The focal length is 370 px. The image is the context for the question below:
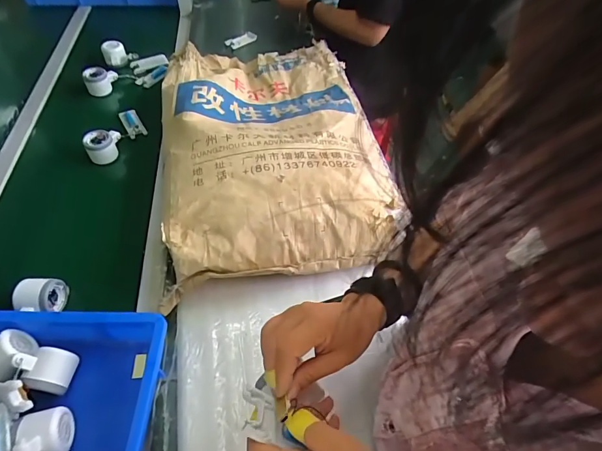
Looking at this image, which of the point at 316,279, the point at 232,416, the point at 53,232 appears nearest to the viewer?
the point at 232,416

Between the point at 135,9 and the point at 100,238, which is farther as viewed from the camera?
the point at 135,9

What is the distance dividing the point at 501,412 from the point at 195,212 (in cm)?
49.9

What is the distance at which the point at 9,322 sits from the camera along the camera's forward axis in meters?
0.53

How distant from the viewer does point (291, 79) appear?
99.9 centimetres

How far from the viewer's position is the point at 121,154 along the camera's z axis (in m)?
0.85

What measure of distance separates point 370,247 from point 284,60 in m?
0.66

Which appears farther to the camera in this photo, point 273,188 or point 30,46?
point 30,46

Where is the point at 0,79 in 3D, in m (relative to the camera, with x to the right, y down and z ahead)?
(-1.063, -0.518, 1.313)

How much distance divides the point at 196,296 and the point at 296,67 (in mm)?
713

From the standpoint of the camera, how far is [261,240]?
607mm

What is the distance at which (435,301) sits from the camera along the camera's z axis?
0.33 metres

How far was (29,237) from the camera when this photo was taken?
33.98 inches

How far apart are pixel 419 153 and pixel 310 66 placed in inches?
40.10

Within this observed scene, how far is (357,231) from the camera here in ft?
2.10

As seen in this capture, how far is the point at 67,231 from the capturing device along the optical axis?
889mm

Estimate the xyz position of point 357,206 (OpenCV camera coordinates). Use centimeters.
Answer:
(9.7, -3.2, 64.6)

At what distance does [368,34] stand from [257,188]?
73.9cm

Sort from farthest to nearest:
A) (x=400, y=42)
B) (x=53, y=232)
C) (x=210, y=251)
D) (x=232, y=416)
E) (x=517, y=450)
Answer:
(x=400, y=42), (x=53, y=232), (x=210, y=251), (x=232, y=416), (x=517, y=450)

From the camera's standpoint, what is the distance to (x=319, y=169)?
2.194 feet

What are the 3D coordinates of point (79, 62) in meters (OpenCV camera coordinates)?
(-0.587, -0.433, 0.984)

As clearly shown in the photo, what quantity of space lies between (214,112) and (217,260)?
0.37 meters

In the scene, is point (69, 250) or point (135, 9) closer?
point (69, 250)
